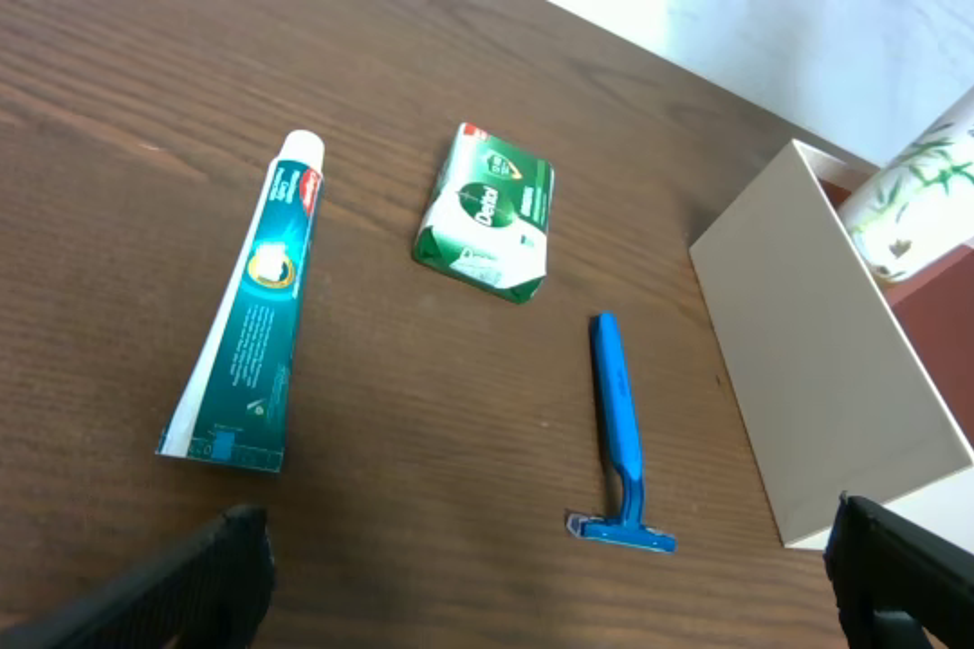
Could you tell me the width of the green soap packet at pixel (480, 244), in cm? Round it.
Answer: 5 cm
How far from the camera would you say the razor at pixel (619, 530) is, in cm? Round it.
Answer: 22 cm
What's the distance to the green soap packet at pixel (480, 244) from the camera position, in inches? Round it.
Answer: 10 in
